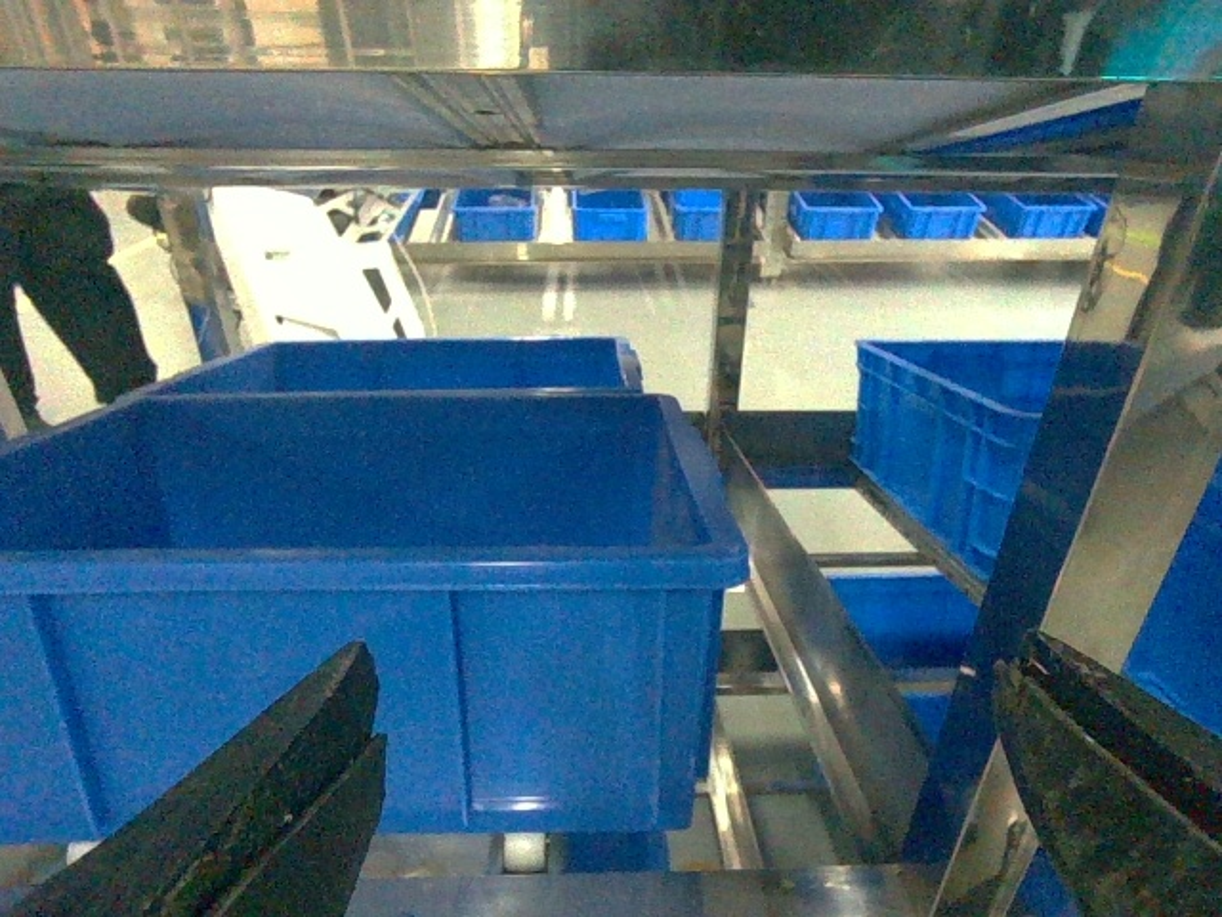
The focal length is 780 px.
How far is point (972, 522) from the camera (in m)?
0.709
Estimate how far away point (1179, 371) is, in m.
0.221
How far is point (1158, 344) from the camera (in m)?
0.217
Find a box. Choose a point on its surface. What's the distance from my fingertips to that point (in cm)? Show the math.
Where the fingertips would meet: at (696, 652), depth: about 10.0 cm
Box: at (527, 362), depth: about 92.5 cm
Forward = object depth - fingertip depth = 92.5 - 10.0 = 82.5 cm
Right of the fingertips: about -13.0 cm
Down from the fingertips: about -16.2 cm
Total distance = sqrt(forward^2 + right^2 + down^2) = sqrt(82.5^2 + (-13.0)^2 + (-16.2)^2) = 85.1 cm
